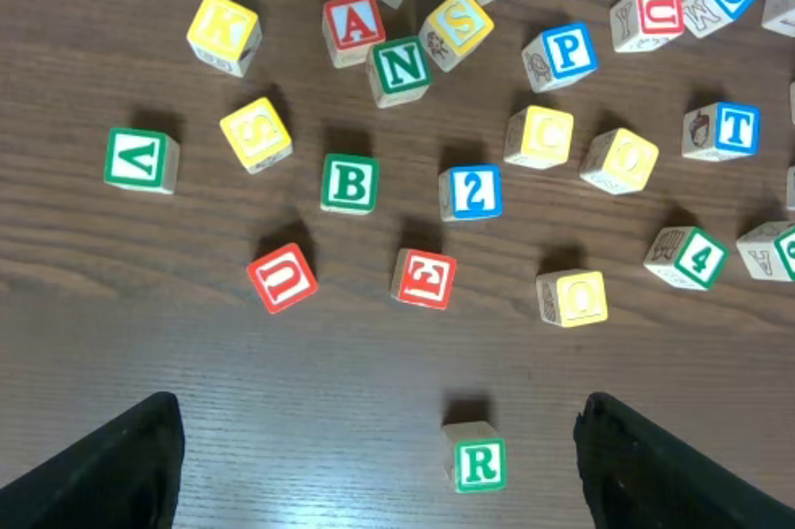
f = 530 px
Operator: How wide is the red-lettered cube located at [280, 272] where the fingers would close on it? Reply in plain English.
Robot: Close to 0.031 m.
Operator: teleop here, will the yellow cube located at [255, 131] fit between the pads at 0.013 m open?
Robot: no
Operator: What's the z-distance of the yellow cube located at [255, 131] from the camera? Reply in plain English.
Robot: Somewhere near 0.289 m.
